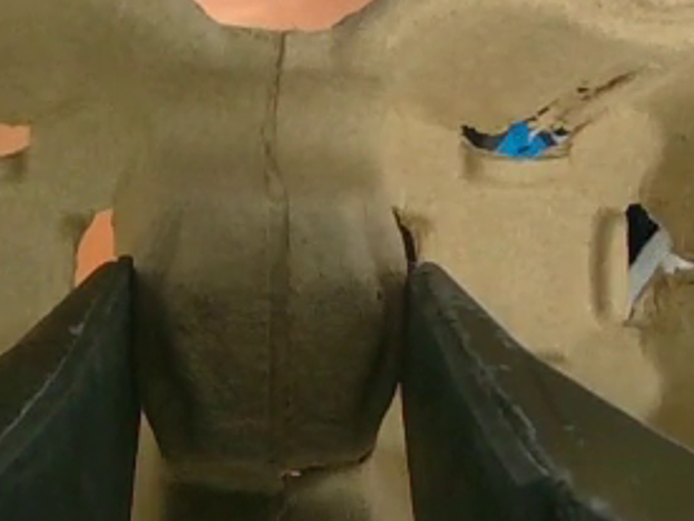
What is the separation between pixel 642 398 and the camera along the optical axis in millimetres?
194

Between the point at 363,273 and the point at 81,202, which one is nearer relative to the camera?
the point at 363,273

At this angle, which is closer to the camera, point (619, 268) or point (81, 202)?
point (81, 202)

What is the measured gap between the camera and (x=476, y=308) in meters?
0.123

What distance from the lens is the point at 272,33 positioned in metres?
0.133

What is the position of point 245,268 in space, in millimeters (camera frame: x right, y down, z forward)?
(-12, 1, 131)

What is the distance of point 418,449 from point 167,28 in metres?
0.058

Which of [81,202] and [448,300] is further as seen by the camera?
[81,202]

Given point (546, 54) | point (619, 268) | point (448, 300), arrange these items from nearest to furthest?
point (448, 300), point (546, 54), point (619, 268)

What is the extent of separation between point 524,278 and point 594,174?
2.1 centimetres

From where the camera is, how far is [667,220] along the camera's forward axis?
0.627 ft

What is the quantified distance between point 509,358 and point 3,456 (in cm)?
4.8

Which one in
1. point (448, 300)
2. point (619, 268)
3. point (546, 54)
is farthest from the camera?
point (619, 268)

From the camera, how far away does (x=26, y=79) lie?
0.147 metres

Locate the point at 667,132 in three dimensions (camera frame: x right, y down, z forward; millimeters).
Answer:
(52, -21, 181)

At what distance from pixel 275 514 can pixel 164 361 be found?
0.027 meters

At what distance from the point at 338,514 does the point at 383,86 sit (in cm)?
5.6

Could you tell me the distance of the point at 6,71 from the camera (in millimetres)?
145

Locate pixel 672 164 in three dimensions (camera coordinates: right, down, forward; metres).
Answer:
(0.054, -0.016, 0.185)

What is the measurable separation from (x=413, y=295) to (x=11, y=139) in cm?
7.2

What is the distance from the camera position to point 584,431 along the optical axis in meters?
0.089

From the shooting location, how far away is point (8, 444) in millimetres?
83

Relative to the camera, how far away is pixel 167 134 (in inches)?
5.22
